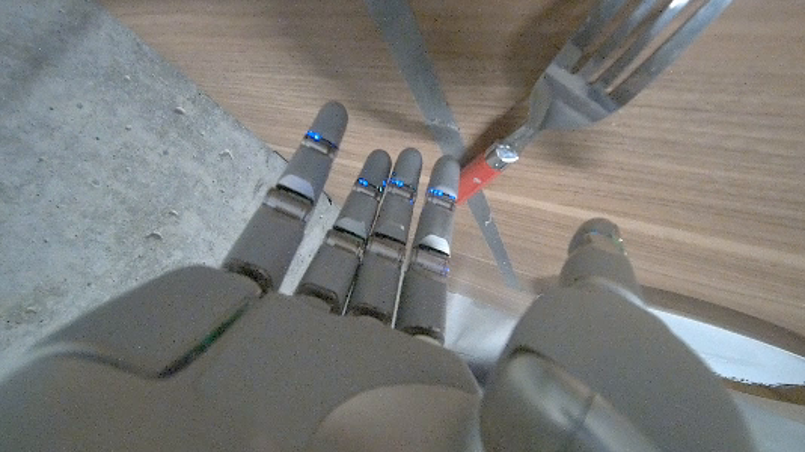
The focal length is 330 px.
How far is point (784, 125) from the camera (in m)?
0.104
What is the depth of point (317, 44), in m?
0.163
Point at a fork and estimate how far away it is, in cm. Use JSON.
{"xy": [575, 100], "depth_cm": 10.6}
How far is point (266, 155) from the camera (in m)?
0.347
